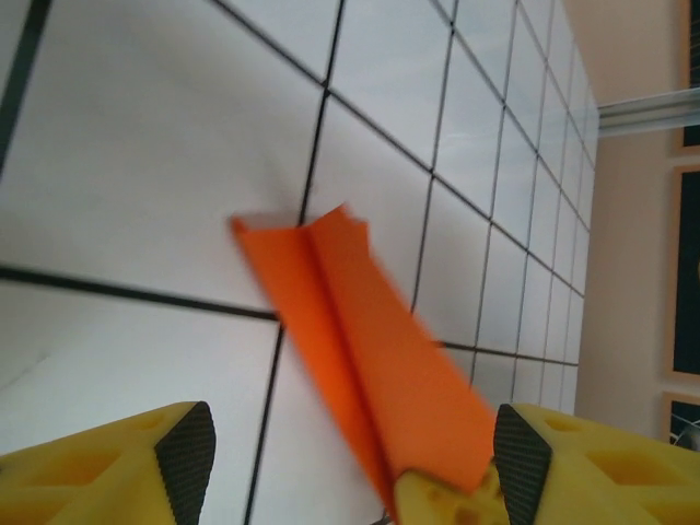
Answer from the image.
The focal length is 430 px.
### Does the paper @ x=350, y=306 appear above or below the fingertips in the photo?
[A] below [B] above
B

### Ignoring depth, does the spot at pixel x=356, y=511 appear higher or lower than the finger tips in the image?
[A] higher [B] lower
B

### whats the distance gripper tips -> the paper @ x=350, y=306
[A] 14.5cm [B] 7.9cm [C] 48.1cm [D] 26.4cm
B

